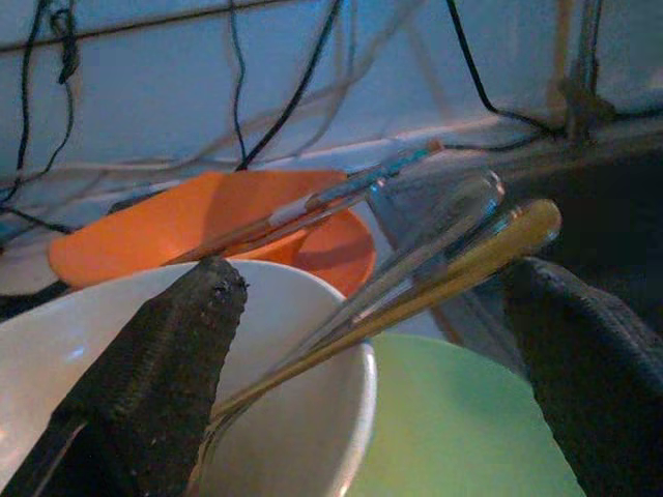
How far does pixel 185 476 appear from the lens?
7.2 cm

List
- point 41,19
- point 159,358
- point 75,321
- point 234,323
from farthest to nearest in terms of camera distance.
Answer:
point 41,19
point 75,321
point 234,323
point 159,358

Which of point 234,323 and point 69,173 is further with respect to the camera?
point 69,173

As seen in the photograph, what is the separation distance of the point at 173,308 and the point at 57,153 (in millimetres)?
479

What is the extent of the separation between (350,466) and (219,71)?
0.428 metres

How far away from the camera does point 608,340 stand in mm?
66

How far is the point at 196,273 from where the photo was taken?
0.090 metres

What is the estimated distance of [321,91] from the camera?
0.457m

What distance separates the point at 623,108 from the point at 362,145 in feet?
1.082

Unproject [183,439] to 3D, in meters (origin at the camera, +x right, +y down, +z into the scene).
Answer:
(-0.025, 0.032, 0.071)

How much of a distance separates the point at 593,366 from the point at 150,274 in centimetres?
17.8

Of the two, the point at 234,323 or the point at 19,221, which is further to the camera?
the point at 19,221

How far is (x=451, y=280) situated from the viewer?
0.333 ft

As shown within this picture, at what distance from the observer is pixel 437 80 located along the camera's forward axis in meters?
0.470

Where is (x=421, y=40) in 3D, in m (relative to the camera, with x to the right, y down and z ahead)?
(0.093, -0.226, 0.447)

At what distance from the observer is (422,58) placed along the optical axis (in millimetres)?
456

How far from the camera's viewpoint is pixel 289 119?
46.9cm

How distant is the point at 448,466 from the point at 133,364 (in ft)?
0.412

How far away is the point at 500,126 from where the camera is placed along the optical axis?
0.495 meters

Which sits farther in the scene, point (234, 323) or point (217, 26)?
point (217, 26)

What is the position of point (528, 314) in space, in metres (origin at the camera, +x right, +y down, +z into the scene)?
(0.040, 0.013, 0.086)

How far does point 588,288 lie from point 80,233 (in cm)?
31.8

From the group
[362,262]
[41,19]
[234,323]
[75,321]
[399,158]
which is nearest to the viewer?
[234,323]
